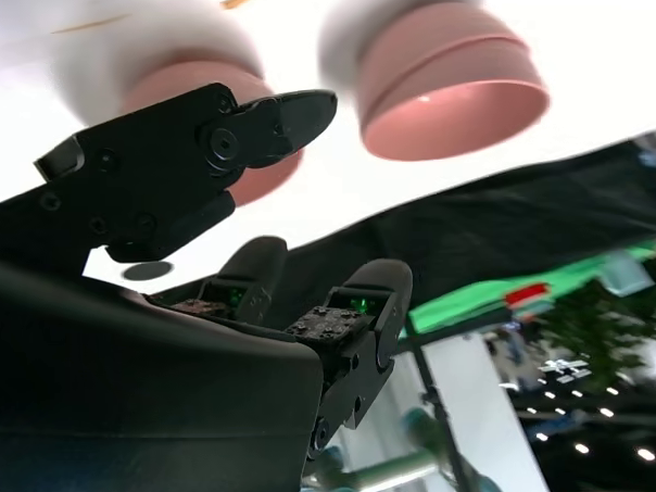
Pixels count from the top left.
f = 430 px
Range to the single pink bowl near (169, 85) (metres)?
0.243

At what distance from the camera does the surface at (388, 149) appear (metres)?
0.318

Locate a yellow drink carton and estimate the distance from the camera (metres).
Not in the image

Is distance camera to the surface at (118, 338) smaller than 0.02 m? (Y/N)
N

